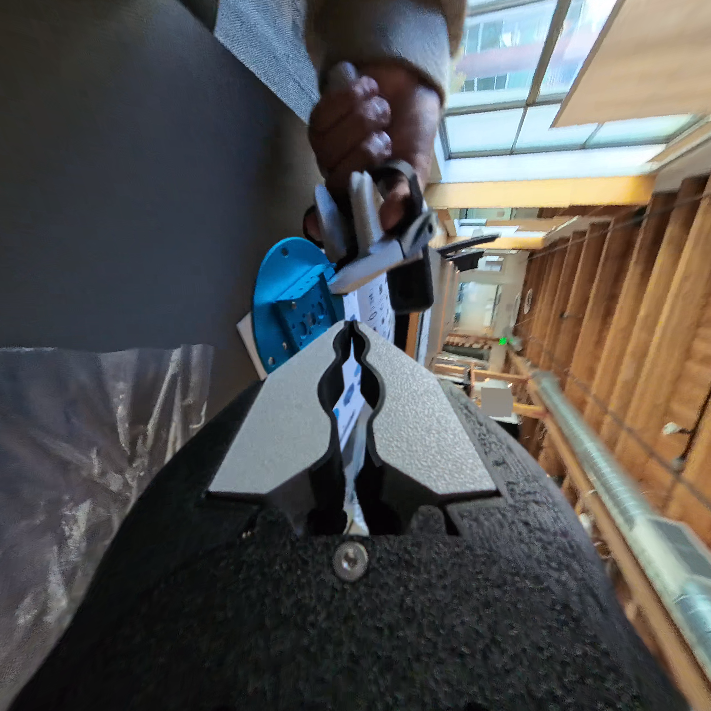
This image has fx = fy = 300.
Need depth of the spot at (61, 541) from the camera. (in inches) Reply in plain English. It's roughly 4.9 inches from the lens.
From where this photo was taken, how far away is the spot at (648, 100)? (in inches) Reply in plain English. 91.5 inches.
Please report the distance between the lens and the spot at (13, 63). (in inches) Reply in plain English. The spot at (13, 63) sits about 3.8 inches away.
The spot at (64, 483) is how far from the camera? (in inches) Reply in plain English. Around 4.9 inches.
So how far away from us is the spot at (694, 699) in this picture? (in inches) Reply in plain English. 84.6 inches, roughly.
